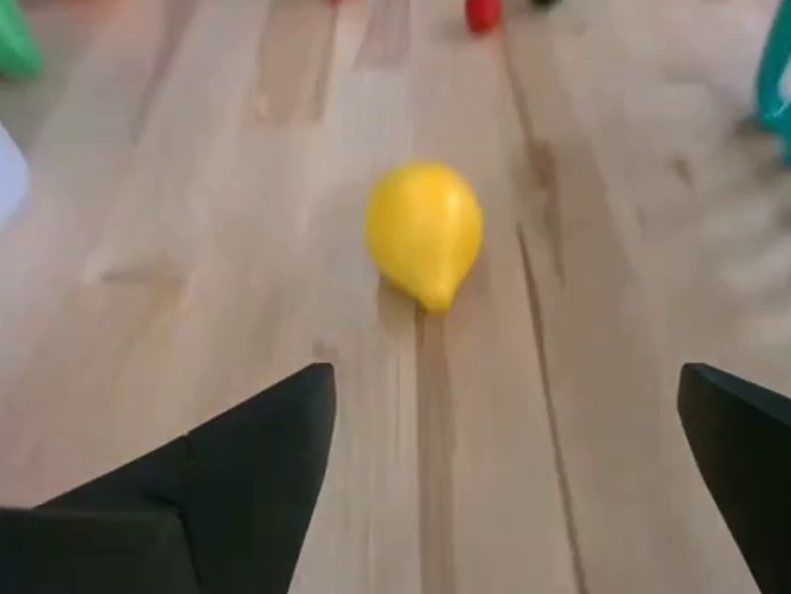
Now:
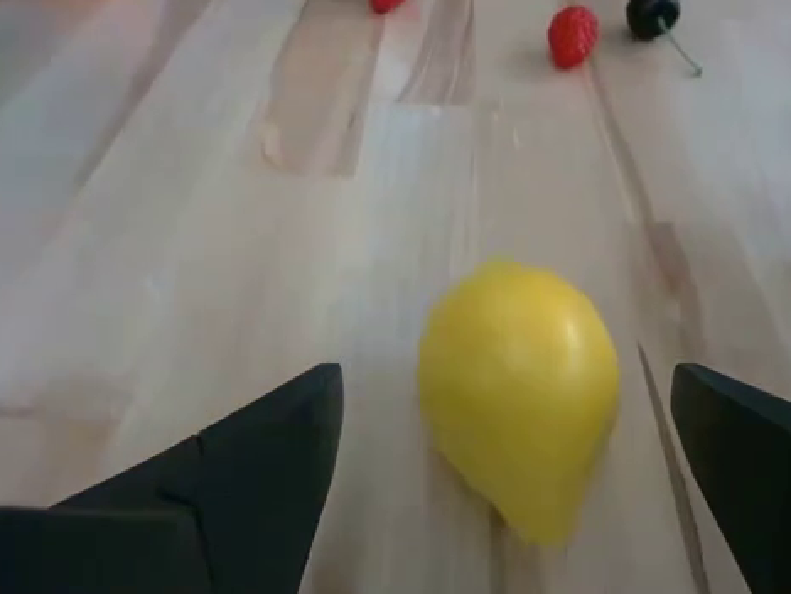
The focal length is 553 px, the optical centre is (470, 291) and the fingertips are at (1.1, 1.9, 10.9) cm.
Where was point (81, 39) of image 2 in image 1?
[107, 39]
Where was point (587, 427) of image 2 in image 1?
[461, 250]
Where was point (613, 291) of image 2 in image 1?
[502, 188]
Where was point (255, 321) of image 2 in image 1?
[263, 214]
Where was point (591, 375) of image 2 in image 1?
[463, 222]
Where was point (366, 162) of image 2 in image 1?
[331, 113]
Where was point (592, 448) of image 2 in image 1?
[468, 264]
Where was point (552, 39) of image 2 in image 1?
[468, 14]
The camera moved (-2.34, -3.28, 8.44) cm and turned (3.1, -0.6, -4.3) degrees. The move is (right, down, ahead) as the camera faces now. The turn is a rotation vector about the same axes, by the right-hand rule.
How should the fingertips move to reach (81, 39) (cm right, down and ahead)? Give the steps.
In image 1: (107, 39)
Lens distortion: small
With the camera's turn undone = (107, 39) rotated by (-3.1, 0.6, 4.3) degrees = (142, 51)
Disparity in x = 142 − 81 = 61 px
Pixels from centre = 142 − 470 = -328 px
Depth = (focal length × move right − pixels from centre × move ahead) ÷ disparity = (553 × (-2.34) − (-328) × 8.44) ÷ 61 = (-1294.02 − (-2768.32)) ÷ 61 = 1474.3 ÷ 61 = 24.2 cm
Right of the camera ≈ -17.3 cm
Down from the camera ≈ -11.2 cm
From the fingertips = (right, down, depth) − fingertips = (-17.3, -11.2, 24.2) − (1.1, 1.9, 10.9) = (-18.4, -13.1, 13.3) cm
If I closed now, would that point be between the fingertips? no
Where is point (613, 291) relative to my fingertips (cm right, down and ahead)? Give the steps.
In image 1: (502, 188)
Lens distortion: small
With the camera's turn undone = (502, 188) rotated by (-3.1, 0.6, 4.3) degrees = (514, 221)
Disparity in x = 514 − 613 = -99 px
Pixels from centre = 514 − 470 = 44 px
Depth = (focal length × move right − pixels from centre × move ahead) ÷ disparity = (553 × (-2.34) − 44 × 8.44) ÷ (-99) = (-1294.02 − 371.36) ÷ (-99) = -1665.38 ÷ (-99) = 16.8 cm
Right of the camera = (x − centre x) × depth ÷ focal length = (613 − 470) × 16.8 ÷ 553 = 4.3 cm
Down from the camera = (y − centre y) × depth ÷ focal length = (291 − 291) × 16.8 ÷ 553 = 0.0 cm
From the fingertips = (right, down, depth) − fingertips = (4.3, 0.0, 16.8) − (1.1, 1.9, 10.9) = (3.2, -1.9, 5.9) cm
If I closed now, would that point be between the fingertips? no
